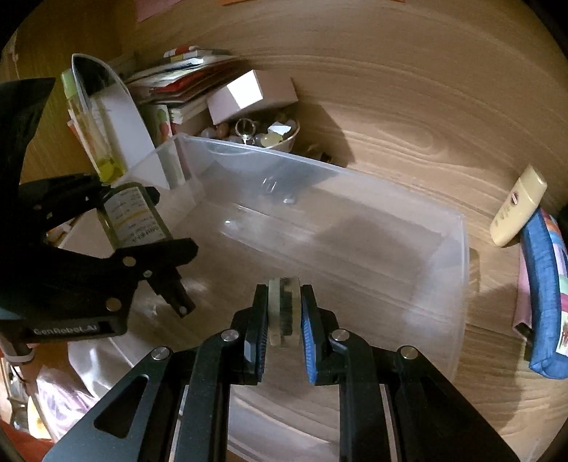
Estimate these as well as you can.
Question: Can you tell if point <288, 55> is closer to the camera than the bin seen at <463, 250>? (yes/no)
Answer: no

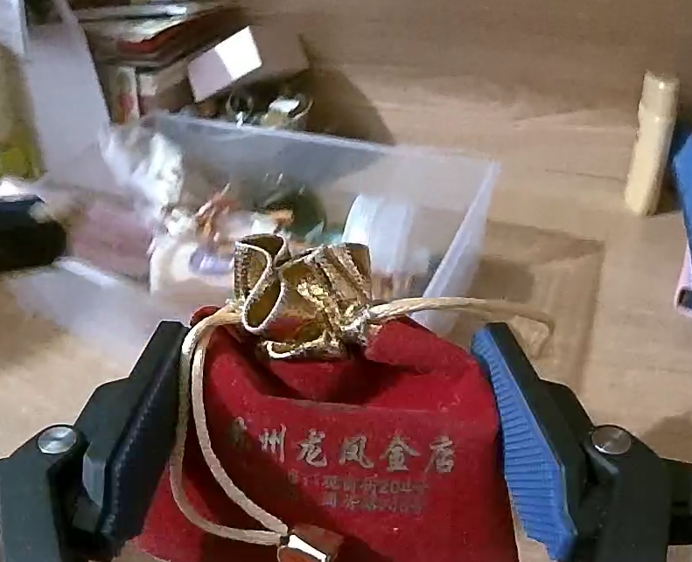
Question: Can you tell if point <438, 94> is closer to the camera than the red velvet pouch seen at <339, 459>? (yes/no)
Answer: no

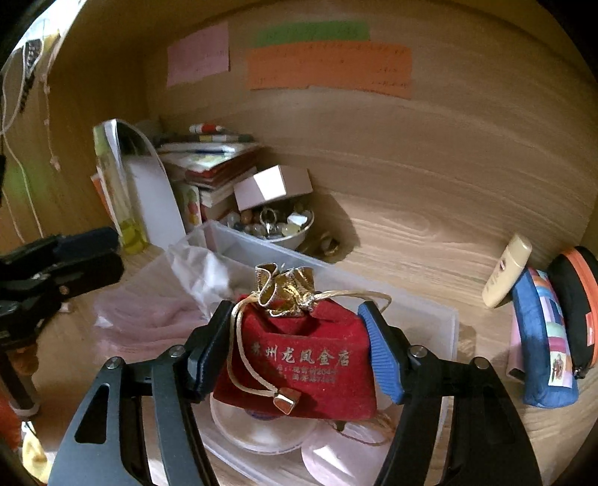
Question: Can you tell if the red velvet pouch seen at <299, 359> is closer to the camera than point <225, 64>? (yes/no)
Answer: yes

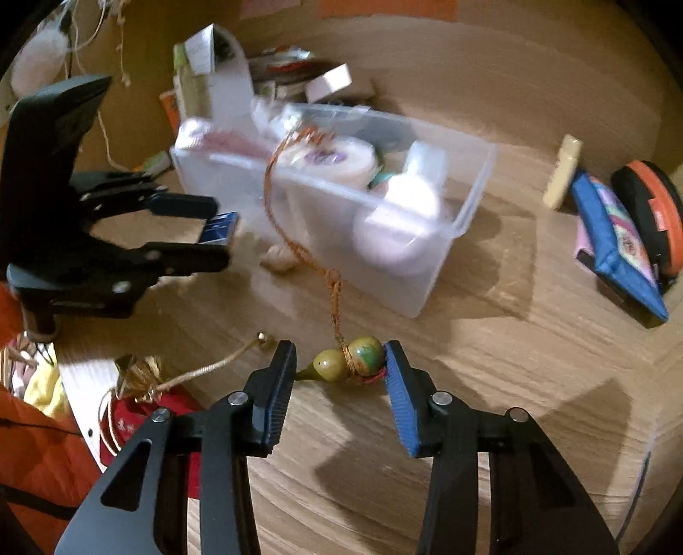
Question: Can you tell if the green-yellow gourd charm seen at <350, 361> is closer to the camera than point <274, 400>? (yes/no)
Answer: no

